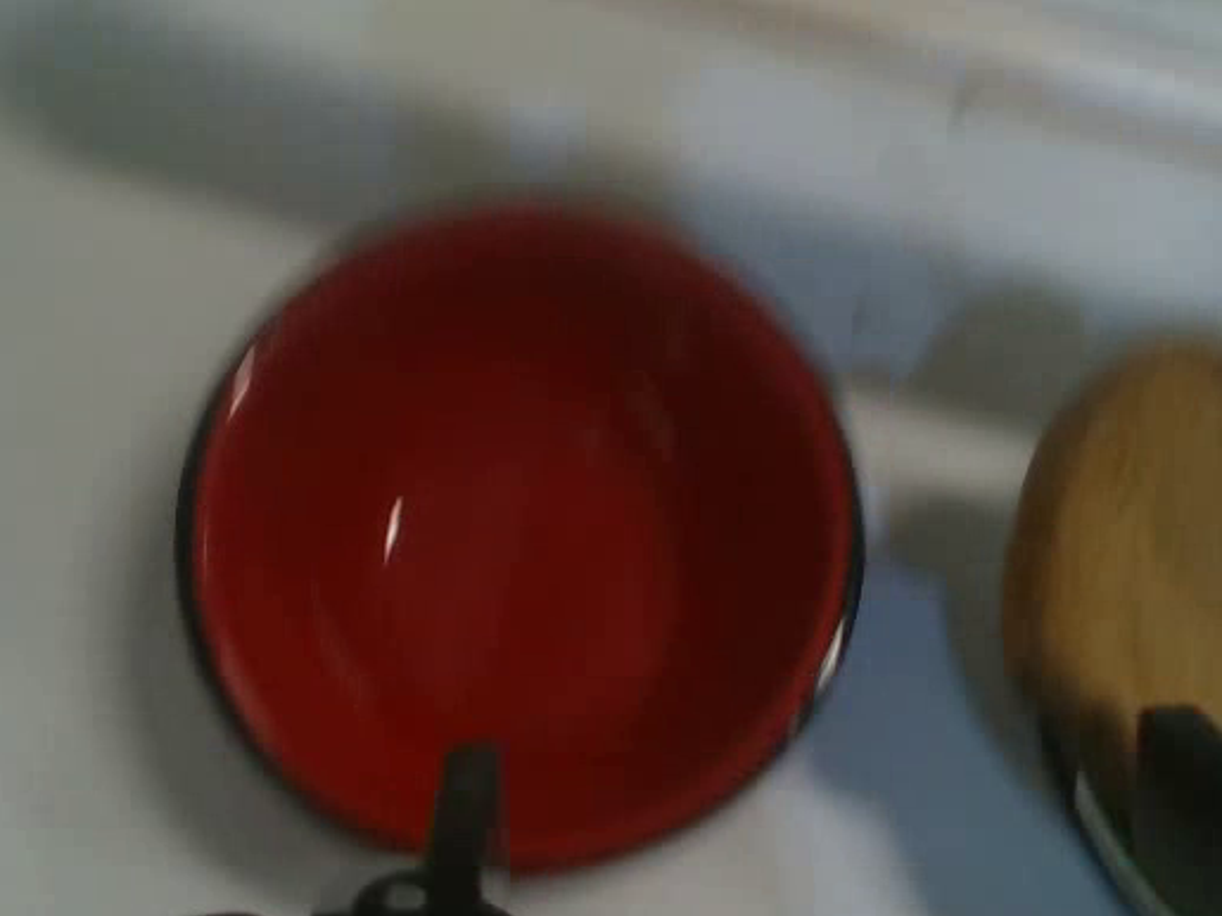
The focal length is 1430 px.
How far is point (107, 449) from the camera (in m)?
0.383
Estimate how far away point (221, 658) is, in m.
0.325
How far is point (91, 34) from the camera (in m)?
0.418
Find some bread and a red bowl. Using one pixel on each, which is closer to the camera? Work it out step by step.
Bread: pixel (1166, 573), depth ≈ 30.8 cm
Red bowl: pixel (520, 525), depth ≈ 37.6 cm
Compare the depths: 30.8 < 37.6
Closer to the camera: bread
